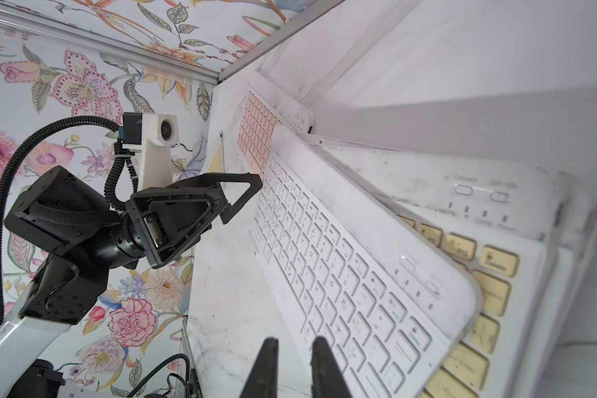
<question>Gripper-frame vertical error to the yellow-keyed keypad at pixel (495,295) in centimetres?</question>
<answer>Shift 0.4 cm up to line up.</answer>
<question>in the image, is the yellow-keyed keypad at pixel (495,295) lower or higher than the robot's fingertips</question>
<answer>In the image, the yellow-keyed keypad at pixel (495,295) appears higher than the robot's fingertips.</answer>
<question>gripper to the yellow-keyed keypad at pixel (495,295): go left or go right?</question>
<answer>Confirmed: right.</answer>
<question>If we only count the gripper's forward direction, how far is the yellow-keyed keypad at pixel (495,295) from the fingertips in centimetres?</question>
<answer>2.3 cm ahead.</answer>
